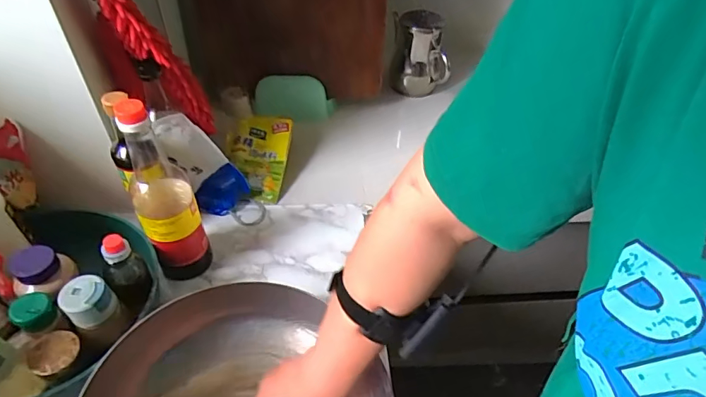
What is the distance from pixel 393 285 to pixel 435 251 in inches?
1.90

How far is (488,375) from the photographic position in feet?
4.588

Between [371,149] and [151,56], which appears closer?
[151,56]

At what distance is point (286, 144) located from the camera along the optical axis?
867 mm

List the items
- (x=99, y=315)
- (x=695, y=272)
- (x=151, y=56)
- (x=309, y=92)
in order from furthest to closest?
(x=309, y=92) > (x=151, y=56) > (x=99, y=315) > (x=695, y=272)

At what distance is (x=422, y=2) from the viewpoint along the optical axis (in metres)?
1.156

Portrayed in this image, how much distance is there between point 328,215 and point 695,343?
65.6cm

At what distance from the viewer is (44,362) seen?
1.644ft

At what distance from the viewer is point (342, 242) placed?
2.523ft

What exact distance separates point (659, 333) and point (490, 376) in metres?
1.333

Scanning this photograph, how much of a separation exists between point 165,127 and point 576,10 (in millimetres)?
624

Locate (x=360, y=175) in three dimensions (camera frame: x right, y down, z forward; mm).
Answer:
(17, -49, 1024)

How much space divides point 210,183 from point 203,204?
41mm

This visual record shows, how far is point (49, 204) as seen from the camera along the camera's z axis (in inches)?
29.05

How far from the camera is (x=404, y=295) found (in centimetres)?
40.0

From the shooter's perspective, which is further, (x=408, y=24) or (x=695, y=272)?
(x=408, y=24)

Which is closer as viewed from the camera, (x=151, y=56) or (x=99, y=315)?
(x=99, y=315)

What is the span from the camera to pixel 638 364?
0.202m

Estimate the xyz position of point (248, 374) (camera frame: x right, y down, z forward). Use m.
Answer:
(-0.133, 0.225, 0.585)

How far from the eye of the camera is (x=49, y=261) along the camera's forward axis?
1.796ft

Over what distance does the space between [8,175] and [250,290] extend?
0.408 m

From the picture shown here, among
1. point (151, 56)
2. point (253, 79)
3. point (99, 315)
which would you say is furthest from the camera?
point (253, 79)

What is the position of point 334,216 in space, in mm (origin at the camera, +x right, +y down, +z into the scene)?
(-32, 31, 807)
